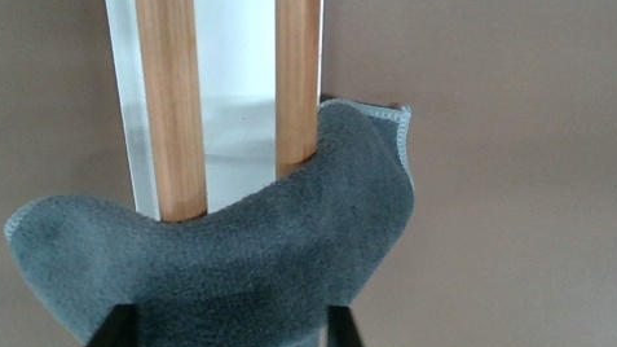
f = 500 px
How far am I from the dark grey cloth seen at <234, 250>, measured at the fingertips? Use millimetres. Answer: 34 mm
